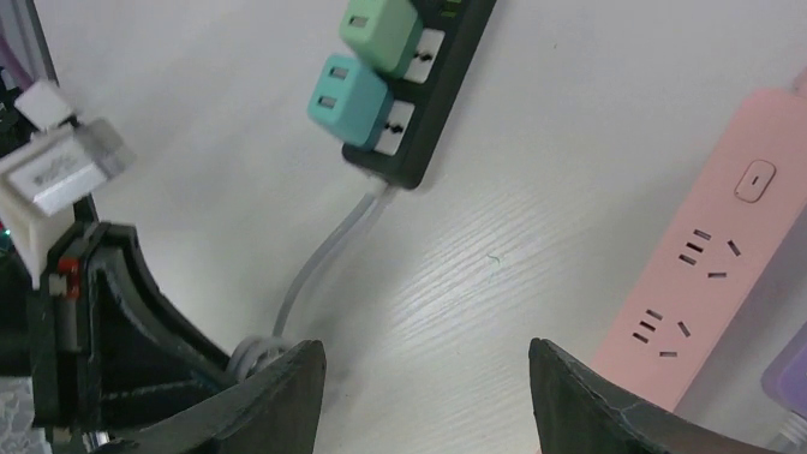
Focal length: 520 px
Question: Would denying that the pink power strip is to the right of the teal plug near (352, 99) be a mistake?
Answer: Yes

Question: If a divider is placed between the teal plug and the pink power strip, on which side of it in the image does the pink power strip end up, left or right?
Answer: Right

